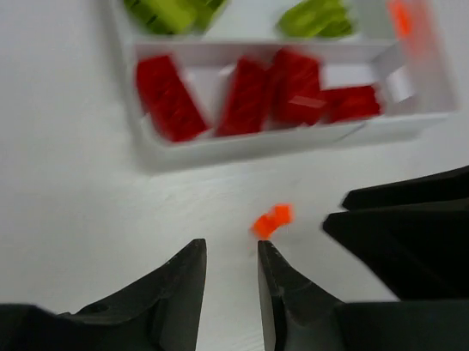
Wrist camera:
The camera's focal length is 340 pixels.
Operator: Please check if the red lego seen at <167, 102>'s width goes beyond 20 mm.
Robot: yes
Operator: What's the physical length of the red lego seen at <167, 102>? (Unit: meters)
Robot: 0.064 m
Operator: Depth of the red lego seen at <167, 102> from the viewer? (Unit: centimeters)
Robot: 23.6 cm
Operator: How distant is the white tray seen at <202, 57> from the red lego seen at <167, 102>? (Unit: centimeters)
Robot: 5.8 cm
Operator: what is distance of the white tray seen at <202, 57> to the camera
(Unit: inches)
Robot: 10.5 in
